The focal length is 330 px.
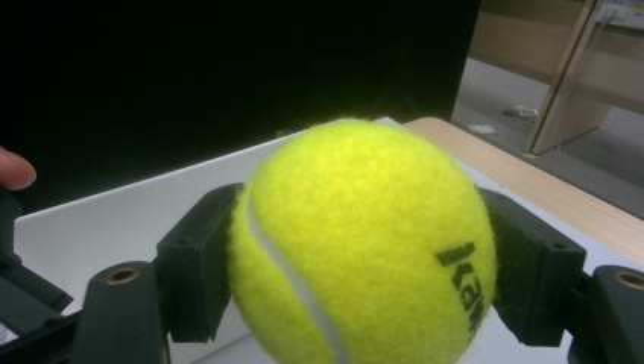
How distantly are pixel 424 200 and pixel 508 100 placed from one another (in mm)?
2392

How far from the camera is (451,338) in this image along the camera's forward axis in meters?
0.068

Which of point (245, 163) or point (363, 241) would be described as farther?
point (245, 163)

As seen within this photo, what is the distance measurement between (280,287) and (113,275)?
3.2cm

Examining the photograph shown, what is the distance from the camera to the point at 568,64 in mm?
1344

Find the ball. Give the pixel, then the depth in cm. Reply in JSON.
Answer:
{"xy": [363, 243], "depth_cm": 6.2}

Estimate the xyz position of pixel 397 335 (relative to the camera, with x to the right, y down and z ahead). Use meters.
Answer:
(0.015, 0.030, 0.064)

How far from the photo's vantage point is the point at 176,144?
115.5 centimetres

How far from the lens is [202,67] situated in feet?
3.392

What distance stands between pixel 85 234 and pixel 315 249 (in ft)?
0.739

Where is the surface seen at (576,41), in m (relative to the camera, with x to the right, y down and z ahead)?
(1.016, -0.559, 1.305)

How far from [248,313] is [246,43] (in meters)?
1.110

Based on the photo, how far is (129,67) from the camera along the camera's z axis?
944 mm

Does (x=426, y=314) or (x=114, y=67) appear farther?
(x=114, y=67)

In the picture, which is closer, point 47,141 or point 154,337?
point 154,337

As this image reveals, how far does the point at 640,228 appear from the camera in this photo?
34.9cm

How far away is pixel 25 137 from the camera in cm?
93.4

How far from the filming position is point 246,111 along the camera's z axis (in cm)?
120.8
